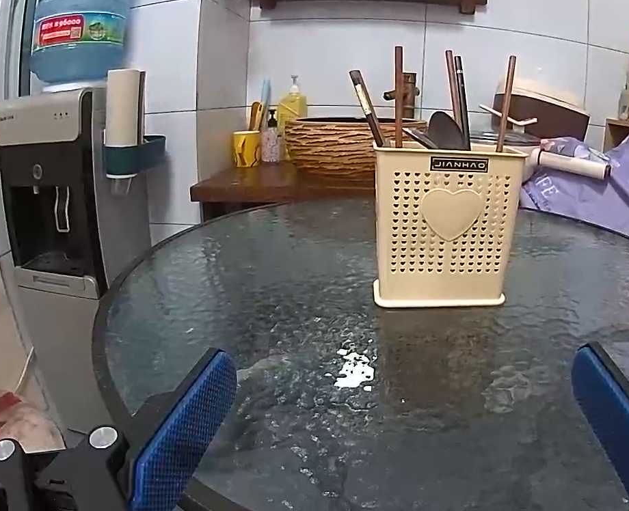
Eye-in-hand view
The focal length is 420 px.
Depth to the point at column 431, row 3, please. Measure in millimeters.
approximately 1131 mm
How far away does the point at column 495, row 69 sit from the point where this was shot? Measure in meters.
approximately 1.192 m
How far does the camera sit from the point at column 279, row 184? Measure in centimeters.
approximately 99.1 cm
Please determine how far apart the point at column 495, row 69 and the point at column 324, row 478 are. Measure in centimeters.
approximately 135.8 cm
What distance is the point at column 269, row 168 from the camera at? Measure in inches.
approximately 46.4 in
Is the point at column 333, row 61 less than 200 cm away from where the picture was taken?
yes
